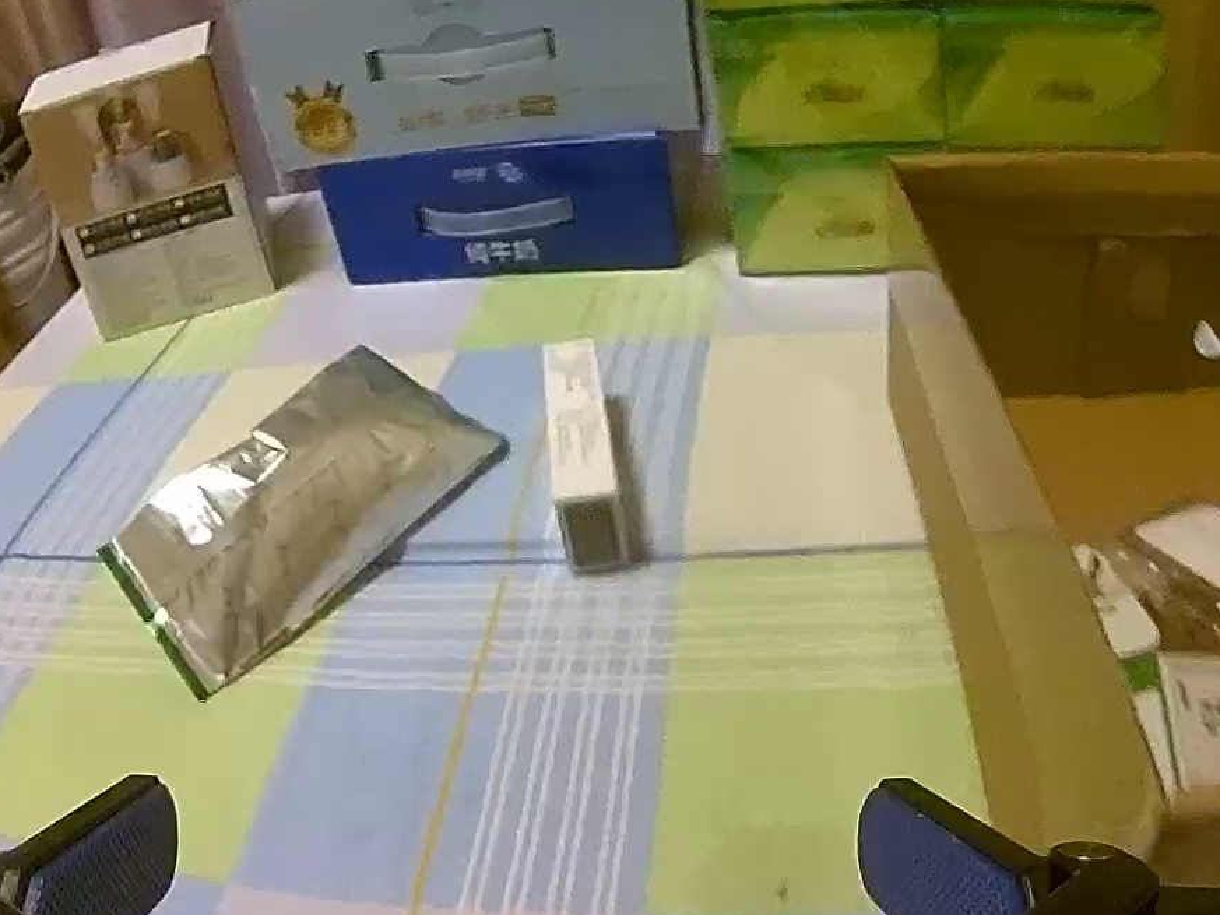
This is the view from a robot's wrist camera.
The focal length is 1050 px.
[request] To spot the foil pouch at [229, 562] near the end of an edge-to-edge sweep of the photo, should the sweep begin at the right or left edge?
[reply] Right
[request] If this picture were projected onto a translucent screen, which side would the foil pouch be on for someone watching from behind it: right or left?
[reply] Right
